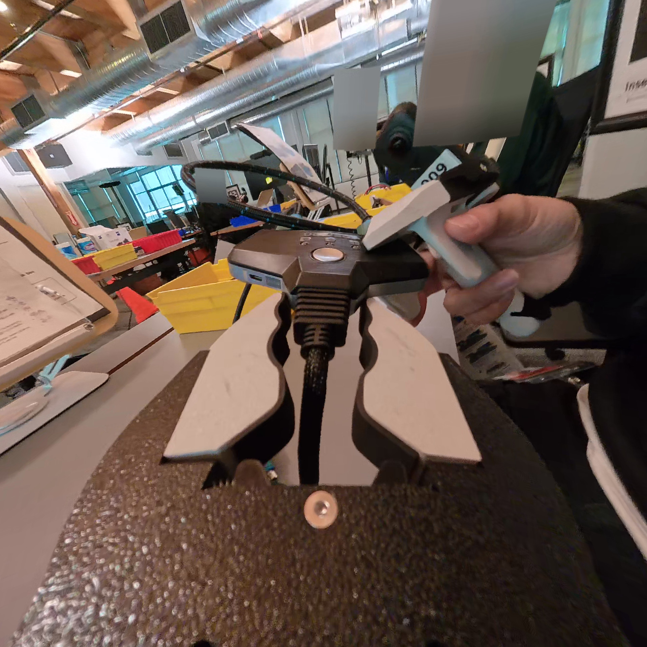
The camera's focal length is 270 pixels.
Relative to the camera, is the spot at <507, 419> nearer than the spot at <551, 398>? True or false? true
What's the z-distance of the spot at <623, 498> from the camera (centimeters)? A rough figure will do. Its depth is about 19 cm.
Report the depth value at the spot at <477, 335>. (in centimeters) A rough figure will do. About 71 cm.
The spot at <142, 245> and the spot at <87, 56>: which one is nearer to the camera? The spot at <142, 245> is in front.
Straight-line distance, the spot at <551, 398> to the spot at <142, 245> (centimeters)? A rough figure will do. roughly 253 cm
Report the point-to-point distance between the spot at <507, 419> and the spot at <624, 539>. (in centimeters) A rough figure will do. Close to 23 cm.
